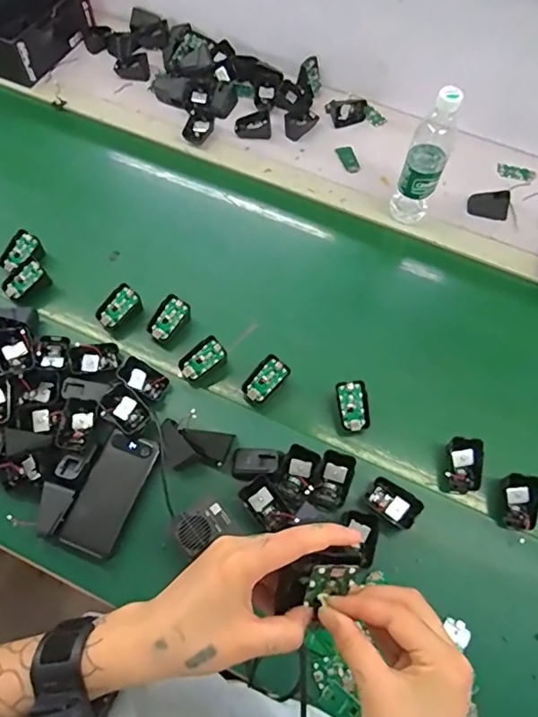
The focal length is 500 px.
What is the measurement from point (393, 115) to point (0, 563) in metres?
1.44

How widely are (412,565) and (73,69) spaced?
112.5 cm

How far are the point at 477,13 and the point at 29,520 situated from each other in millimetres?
1103

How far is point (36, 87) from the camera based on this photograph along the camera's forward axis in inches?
39.56

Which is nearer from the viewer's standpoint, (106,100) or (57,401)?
(57,401)

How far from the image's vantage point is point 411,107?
3.346 feet

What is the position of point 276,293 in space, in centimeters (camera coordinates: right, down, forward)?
(1.4, -11.5, 89.0)

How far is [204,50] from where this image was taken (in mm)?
1023

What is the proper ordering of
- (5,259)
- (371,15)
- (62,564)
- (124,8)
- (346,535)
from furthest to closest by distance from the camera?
(124,8) → (371,15) → (5,259) → (62,564) → (346,535)

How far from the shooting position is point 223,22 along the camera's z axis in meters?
1.03

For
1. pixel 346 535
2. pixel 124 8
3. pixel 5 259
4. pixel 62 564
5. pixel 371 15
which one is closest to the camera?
pixel 346 535

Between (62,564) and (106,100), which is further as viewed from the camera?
(106,100)

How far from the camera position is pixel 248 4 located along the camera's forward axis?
3.223 ft

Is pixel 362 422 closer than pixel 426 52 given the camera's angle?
Yes

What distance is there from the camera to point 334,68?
99.8 cm

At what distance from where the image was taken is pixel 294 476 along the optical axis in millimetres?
664

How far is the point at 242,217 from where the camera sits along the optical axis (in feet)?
2.95

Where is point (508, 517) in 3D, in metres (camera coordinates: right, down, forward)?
(0.317, 0.210, 0.662)

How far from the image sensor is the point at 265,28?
1000mm

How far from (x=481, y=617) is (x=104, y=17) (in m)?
1.33

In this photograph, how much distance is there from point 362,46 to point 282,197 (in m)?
0.35

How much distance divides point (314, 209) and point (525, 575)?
65.5 cm

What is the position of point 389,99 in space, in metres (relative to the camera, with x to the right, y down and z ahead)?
(0.246, -0.527, 1.022)
